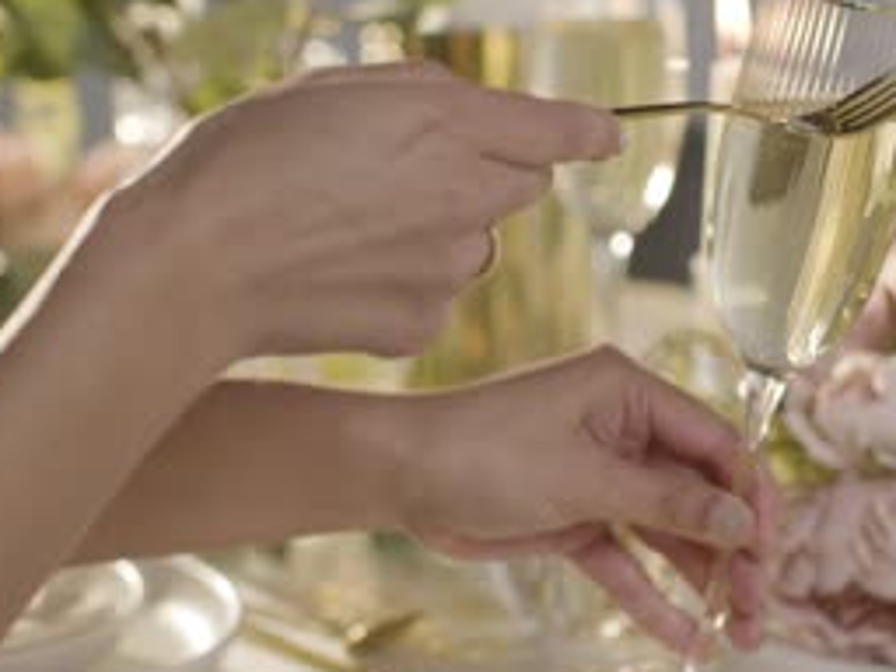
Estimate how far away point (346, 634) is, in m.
1.373
